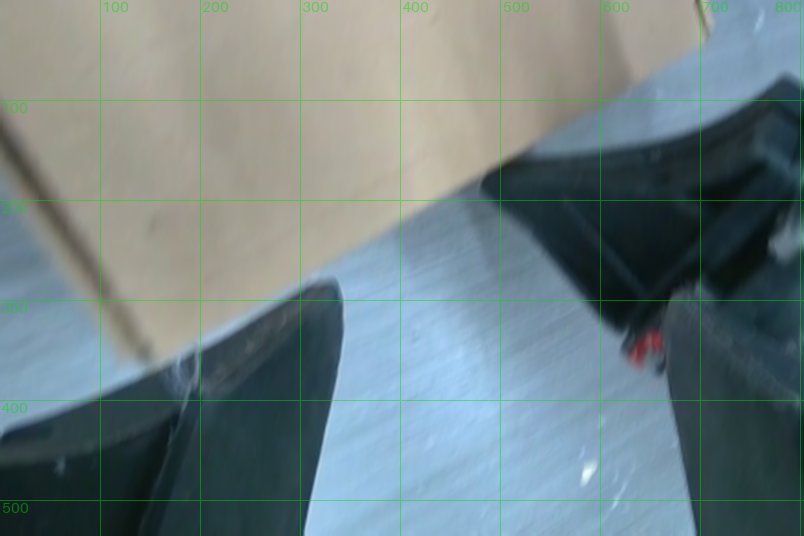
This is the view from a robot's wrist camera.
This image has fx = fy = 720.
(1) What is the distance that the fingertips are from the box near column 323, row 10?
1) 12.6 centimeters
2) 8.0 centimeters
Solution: 1)
